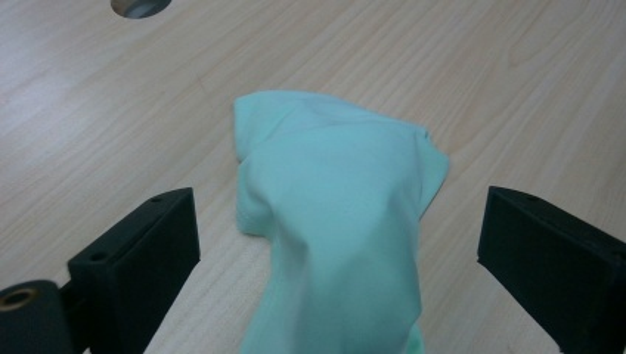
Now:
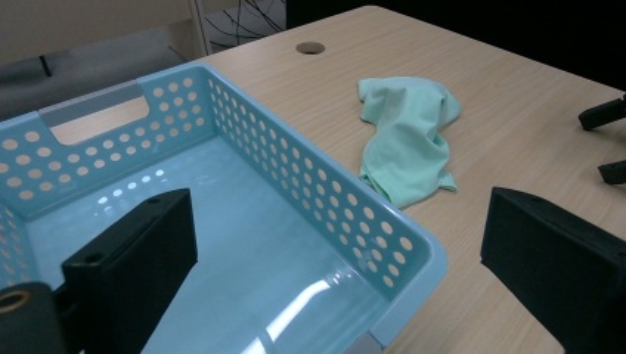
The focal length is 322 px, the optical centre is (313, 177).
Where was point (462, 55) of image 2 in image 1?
out of view
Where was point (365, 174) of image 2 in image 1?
out of view
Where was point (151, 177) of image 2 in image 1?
out of view
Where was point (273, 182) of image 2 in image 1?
out of view
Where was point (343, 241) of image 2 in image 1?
out of view
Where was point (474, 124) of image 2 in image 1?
[476, 194]
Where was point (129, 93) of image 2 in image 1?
out of view
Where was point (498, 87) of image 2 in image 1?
[515, 68]
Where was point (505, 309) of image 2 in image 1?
out of view
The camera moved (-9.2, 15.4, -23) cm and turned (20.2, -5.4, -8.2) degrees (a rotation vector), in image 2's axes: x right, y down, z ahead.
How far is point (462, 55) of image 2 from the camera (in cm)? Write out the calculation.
Same point in image 1: out of view, so can't triangulate
Depth ≈ 52.5 cm
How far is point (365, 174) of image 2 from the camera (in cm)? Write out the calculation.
Same point in image 1: out of view, so can't triangulate
Depth ≈ 31.8 cm
